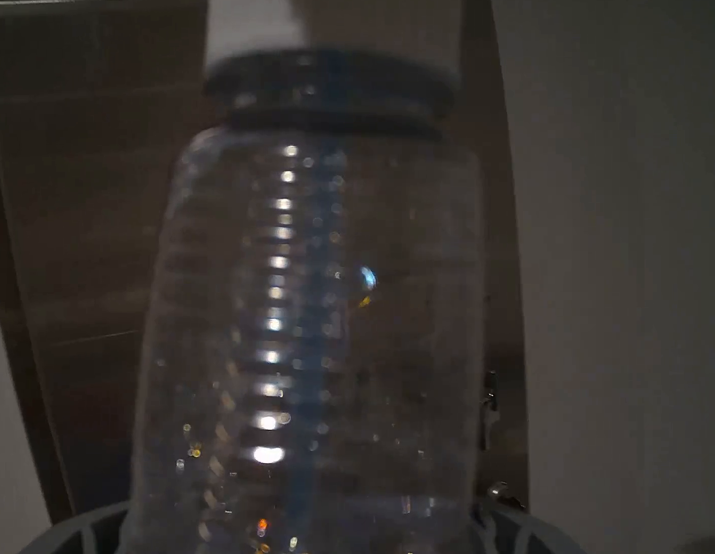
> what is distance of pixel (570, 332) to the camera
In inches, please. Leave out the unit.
18.5
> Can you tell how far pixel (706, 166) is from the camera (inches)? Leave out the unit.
21.4
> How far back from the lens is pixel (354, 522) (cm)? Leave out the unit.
7.6
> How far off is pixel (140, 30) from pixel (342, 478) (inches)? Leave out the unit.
9.2
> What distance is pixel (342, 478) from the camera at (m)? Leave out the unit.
0.077
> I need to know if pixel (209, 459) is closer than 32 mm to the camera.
No.
